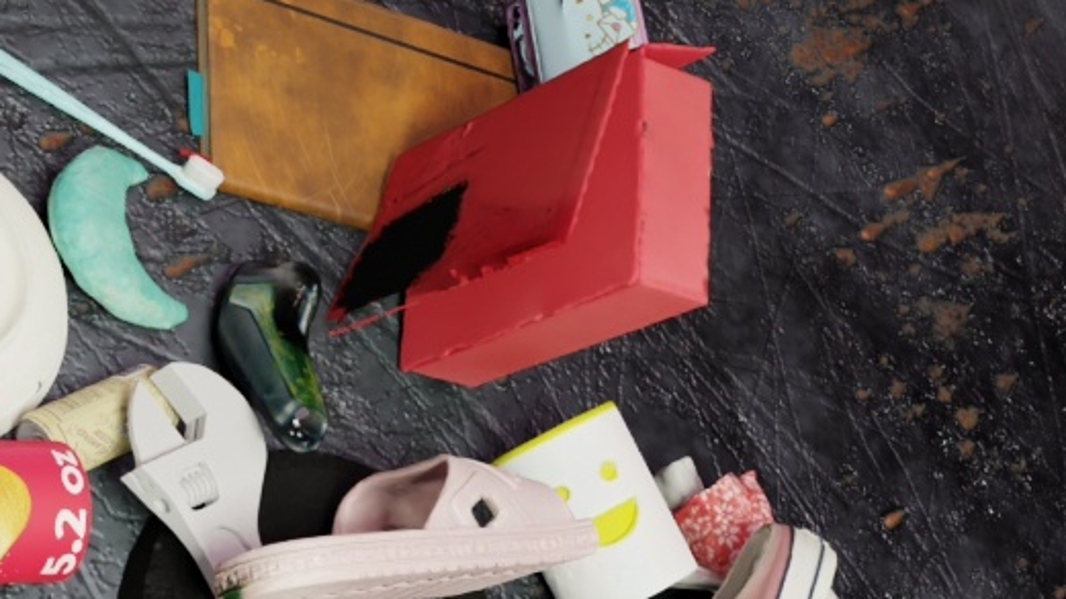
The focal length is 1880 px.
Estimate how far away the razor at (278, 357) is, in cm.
98.7
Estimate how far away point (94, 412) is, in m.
0.92
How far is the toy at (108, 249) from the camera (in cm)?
99.9
